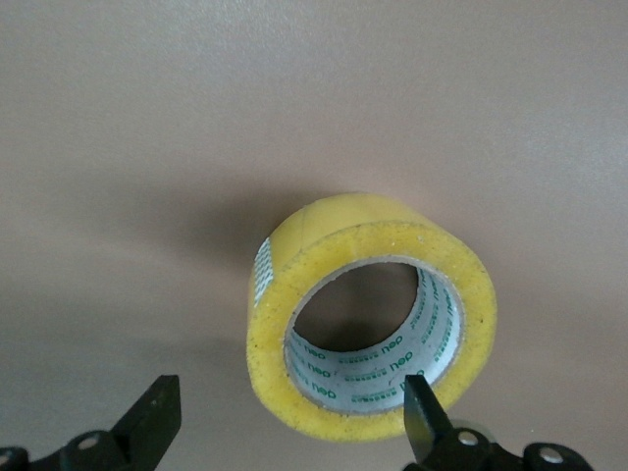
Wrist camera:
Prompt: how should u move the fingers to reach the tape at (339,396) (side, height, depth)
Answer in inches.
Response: 0.8 in right, 0.5 in down and 0.4 in forward

